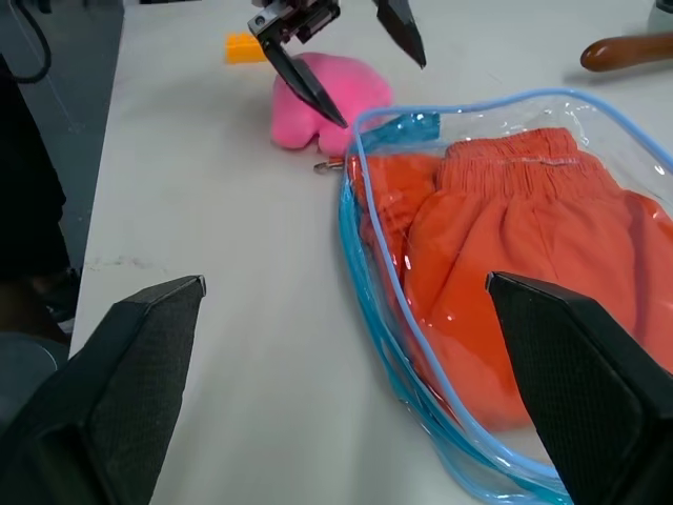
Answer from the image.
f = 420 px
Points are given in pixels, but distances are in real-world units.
dist point [155, 419] to point [517, 382] ... 73 mm
viewer distance to point [369, 82] ... 321 mm
camera range to point [517, 382] ... 89 mm
